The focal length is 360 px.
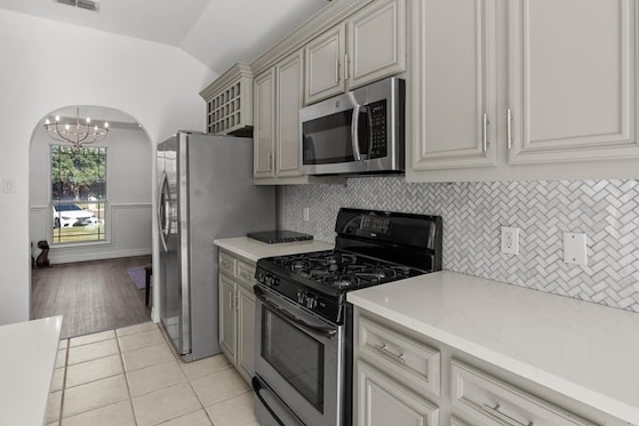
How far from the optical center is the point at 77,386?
2.44 meters

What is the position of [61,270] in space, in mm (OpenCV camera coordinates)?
(-4268, 940, 5852)

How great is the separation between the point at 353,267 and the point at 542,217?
873 mm

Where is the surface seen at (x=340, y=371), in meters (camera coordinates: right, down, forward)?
(0.08, 0.64, 1.46)

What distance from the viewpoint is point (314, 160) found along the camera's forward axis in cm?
212

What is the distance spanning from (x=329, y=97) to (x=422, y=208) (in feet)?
2.64

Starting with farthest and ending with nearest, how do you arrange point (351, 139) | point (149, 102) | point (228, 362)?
point (149, 102), point (228, 362), point (351, 139)

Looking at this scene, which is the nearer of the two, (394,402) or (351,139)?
(394,402)

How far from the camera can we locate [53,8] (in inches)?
111

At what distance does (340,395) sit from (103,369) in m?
2.12

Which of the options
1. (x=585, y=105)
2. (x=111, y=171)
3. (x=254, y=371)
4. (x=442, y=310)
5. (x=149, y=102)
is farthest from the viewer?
(x=111, y=171)

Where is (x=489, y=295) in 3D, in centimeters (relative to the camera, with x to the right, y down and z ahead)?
(66, 32, 143)

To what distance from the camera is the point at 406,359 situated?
1237 mm

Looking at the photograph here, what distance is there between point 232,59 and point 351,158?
222cm

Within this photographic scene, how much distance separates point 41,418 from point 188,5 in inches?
118

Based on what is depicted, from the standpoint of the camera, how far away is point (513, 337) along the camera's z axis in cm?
104

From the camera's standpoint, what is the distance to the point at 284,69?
2428mm

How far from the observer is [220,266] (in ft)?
9.32

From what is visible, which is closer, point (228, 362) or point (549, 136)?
point (549, 136)

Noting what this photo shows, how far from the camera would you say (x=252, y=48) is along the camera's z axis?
3.09 metres

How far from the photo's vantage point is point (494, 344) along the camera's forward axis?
3.23 feet

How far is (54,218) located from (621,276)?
7775 millimetres

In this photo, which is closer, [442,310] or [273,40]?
[442,310]
